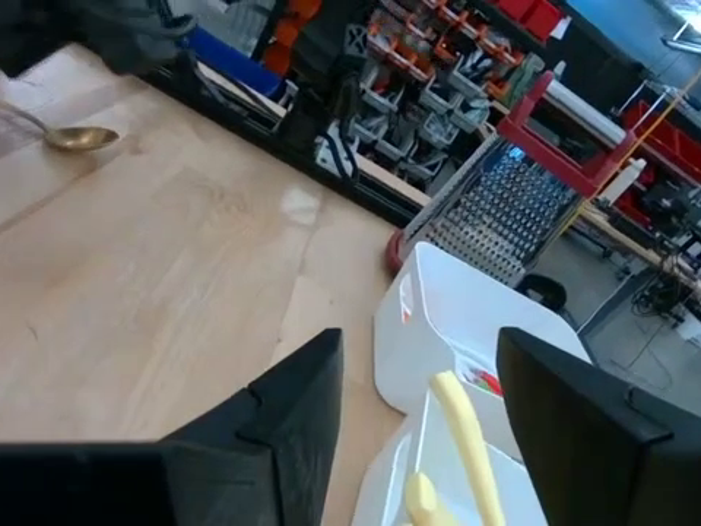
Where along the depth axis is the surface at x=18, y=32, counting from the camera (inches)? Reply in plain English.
The surface at x=18, y=32 lies at roughly 13.2 in from the camera.
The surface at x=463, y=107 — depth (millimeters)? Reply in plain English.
The surface at x=463, y=107 sits 2085 mm from the camera.
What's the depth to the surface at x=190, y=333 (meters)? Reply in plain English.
The distance from the camera to the surface at x=190, y=333 is 0.323 m.
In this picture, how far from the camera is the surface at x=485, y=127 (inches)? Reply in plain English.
From the viewpoint of this photo, the surface at x=485, y=127 is 82.3 in away.
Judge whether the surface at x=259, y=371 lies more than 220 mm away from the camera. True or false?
true
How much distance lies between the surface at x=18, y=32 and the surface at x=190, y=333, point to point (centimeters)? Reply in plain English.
The distance of the surface at x=18, y=32 from the surface at x=190, y=333 is about 23.8 cm.
